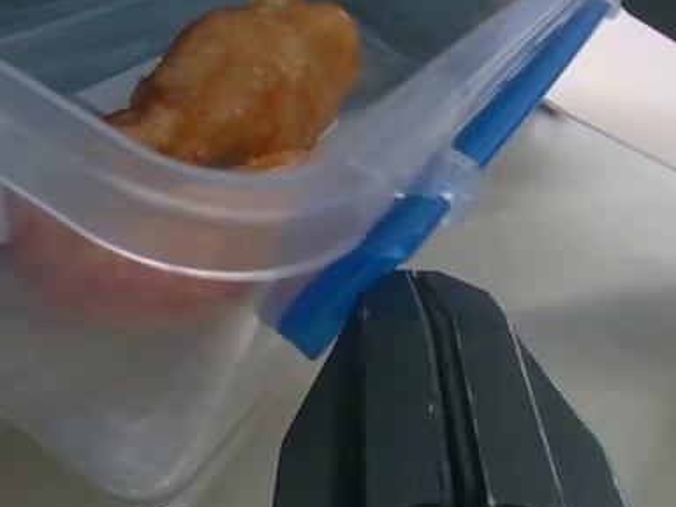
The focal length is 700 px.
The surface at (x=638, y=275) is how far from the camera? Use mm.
approximately 227 mm
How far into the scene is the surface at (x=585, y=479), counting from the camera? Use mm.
approximately 61 mm
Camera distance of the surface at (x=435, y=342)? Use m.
approximately 0.073 m
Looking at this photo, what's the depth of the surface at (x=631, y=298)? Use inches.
approximately 8.6 in
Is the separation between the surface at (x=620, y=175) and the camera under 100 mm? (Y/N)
N
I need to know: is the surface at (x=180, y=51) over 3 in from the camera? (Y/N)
Y
